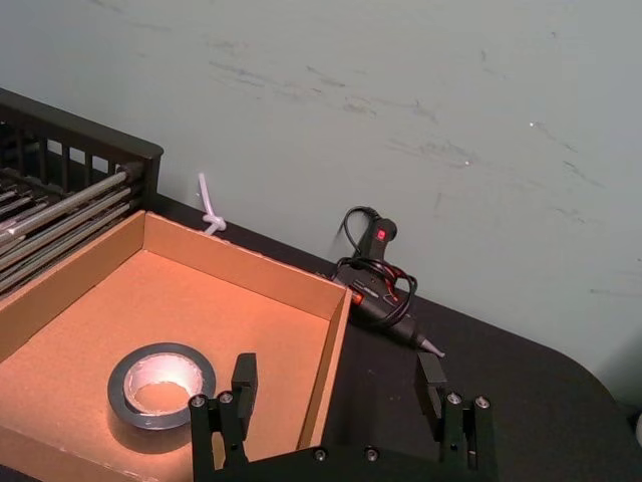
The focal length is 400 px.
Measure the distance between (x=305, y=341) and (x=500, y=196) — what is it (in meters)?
0.229

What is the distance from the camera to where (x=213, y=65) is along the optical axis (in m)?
0.381

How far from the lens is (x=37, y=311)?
0.252 metres

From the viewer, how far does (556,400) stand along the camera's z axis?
362 millimetres

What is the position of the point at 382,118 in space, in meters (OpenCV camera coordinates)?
(0.055, -0.119, 0.368)

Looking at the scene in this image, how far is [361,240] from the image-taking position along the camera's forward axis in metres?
0.421

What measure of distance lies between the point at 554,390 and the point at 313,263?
26.6 centimetres

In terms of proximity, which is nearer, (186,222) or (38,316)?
(38,316)

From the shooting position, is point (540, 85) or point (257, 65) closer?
point (540, 85)

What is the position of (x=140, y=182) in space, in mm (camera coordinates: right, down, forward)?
(-155, -55, 335)

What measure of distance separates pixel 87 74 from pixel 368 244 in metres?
0.347

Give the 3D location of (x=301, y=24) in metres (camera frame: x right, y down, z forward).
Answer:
(-0.019, -0.197, 0.348)

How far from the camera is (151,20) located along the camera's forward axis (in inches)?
14.80

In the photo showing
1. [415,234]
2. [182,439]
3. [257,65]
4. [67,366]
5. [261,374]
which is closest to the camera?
[182,439]

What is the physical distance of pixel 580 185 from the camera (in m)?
0.358

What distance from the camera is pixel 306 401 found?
27.9cm

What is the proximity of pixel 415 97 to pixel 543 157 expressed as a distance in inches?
4.99

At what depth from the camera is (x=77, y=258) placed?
27.5 centimetres

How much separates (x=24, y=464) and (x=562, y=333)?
18.52 inches

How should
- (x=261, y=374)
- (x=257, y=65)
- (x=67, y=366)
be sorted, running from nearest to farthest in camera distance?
(x=67, y=366)
(x=261, y=374)
(x=257, y=65)

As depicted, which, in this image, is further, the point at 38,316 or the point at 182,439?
the point at 38,316

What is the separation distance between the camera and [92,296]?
300 mm

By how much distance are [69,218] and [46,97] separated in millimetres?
267
